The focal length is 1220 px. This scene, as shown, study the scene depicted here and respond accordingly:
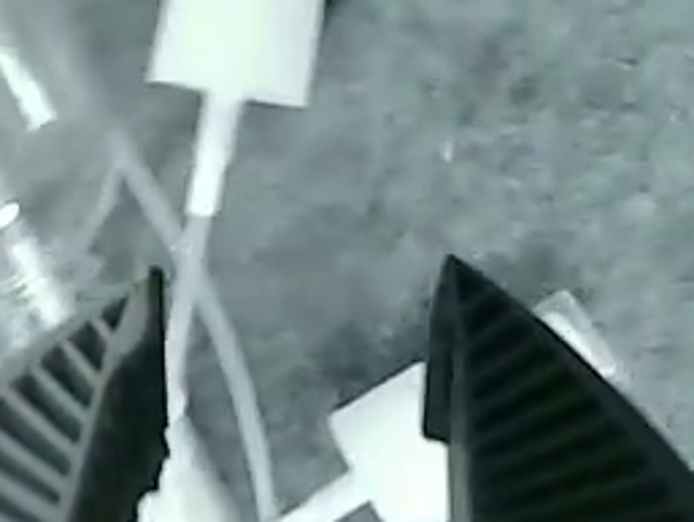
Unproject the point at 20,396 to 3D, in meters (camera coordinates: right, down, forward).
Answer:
(-0.030, 0.012, 0.112)

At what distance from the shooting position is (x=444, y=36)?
0.20m

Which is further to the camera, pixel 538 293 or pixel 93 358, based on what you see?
pixel 538 293

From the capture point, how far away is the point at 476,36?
198mm

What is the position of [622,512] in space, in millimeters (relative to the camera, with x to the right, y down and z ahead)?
(21, 19, 95)

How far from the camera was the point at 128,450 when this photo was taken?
11.8cm

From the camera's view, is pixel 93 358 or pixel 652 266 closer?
pixel 93 358

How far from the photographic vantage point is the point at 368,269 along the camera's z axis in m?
0.20

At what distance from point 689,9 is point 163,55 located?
0.275 feet

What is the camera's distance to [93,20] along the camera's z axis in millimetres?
203

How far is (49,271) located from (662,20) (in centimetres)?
11.0

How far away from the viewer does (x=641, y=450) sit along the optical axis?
0.10m

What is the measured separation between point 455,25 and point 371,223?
0.04 metres

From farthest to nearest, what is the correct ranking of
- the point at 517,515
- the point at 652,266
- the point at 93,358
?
the point at 652,266
the point at 93,358
the point at 517,515

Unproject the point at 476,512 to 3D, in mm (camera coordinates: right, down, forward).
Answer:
(10, 20, 99)

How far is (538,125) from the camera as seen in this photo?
0.20 m

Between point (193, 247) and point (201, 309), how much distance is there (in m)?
0.01

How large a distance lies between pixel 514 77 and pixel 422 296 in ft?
0.13

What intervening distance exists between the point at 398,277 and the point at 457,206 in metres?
0.01

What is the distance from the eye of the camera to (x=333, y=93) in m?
0.20

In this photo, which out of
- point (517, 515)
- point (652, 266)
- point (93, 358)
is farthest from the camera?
point (652, 266)

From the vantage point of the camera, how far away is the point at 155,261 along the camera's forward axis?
0.685ft
